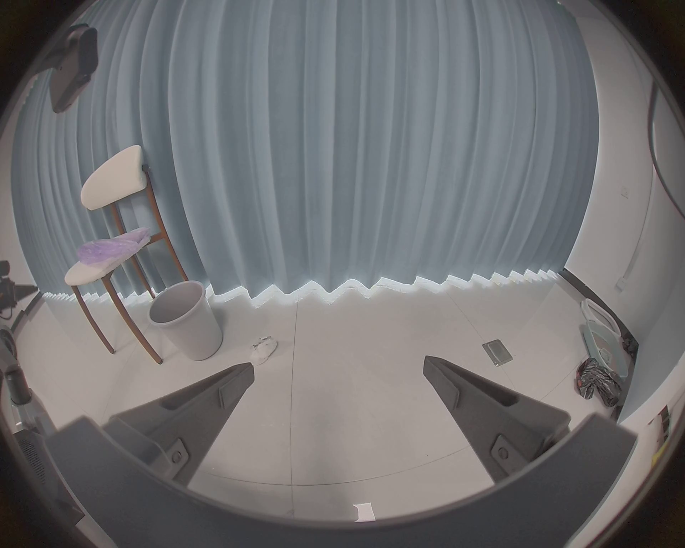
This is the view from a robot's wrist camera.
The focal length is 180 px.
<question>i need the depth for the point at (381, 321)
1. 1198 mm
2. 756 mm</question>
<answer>2</answer>
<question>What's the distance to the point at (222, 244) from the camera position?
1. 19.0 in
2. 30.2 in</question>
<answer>2</answer>
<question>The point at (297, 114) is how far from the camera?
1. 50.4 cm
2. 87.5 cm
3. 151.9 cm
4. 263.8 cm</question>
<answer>1</answer>
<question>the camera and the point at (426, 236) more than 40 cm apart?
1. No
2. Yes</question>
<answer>2</answer>
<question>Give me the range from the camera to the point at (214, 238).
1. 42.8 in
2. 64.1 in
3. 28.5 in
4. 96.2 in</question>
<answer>3</answer>
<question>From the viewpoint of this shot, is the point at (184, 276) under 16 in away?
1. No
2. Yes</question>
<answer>1</answer>
